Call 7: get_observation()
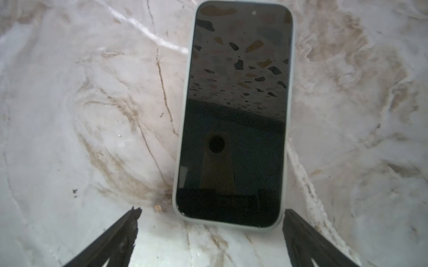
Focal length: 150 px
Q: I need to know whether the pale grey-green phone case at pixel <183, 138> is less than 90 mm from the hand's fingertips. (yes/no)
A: yes
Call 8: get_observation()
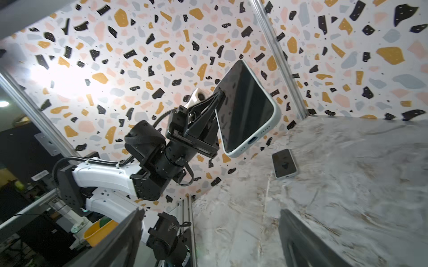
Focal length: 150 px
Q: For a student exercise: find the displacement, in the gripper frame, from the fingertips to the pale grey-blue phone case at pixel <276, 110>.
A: right: 62 mm, up: 42 mm, forward: 68 mm
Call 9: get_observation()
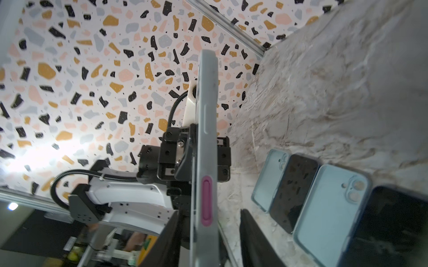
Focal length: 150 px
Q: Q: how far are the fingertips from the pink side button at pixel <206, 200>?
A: 30 mm
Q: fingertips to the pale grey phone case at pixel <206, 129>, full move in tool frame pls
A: left: 1 mm, up: 52 mm, forward: 13 mm
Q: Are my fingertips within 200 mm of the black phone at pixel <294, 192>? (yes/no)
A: no
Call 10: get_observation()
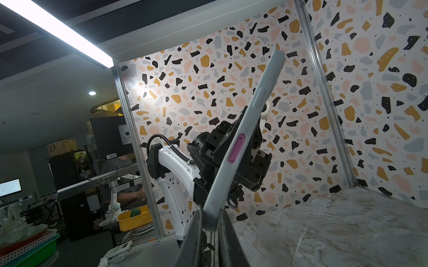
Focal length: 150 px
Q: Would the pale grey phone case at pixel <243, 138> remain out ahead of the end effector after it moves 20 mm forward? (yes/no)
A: yes
